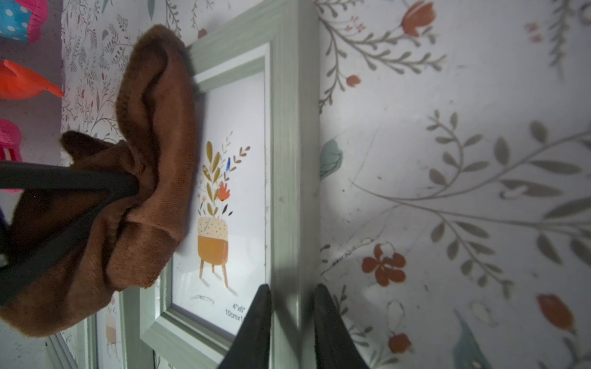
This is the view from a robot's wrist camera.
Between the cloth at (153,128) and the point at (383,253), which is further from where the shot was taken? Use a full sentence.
Given the point at (383,253) and the cloth at (153,128), the farther one from the lens is the cloth at (153,128).
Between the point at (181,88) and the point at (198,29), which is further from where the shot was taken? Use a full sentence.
When the point at (198,29) and the point at (181,88) are compared by camera distance, the farther is the point at (198,29).
